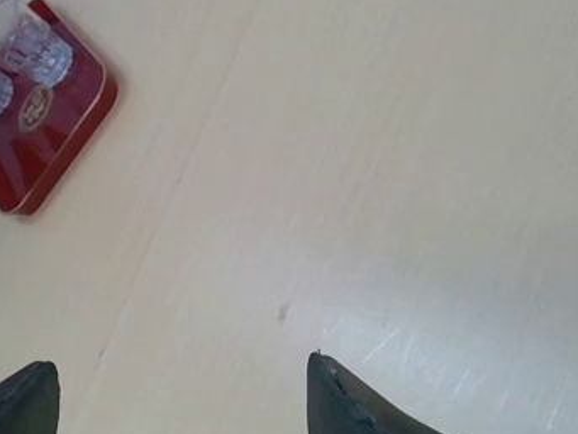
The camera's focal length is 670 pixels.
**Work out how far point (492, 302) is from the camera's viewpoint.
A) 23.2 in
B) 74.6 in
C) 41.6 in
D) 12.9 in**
D)

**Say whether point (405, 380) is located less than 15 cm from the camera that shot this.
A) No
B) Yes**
A)

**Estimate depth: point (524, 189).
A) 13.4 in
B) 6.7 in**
A)

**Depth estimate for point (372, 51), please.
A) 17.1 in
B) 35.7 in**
A)

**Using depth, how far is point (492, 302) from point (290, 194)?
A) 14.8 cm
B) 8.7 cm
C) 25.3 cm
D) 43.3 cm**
A)

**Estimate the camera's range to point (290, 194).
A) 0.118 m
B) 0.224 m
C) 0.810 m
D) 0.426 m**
D)

